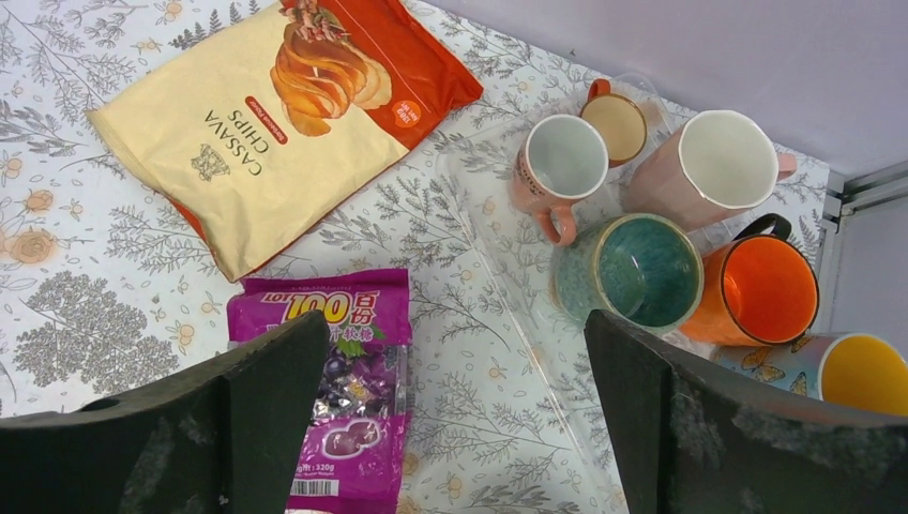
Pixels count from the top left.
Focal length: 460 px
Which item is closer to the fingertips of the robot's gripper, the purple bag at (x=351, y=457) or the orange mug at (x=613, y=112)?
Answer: The purple bag
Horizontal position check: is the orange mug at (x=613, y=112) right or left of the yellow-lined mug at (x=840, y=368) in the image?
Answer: Left
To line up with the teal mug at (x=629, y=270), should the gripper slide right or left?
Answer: Right
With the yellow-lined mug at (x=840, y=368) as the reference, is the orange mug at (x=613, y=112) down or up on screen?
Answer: Up
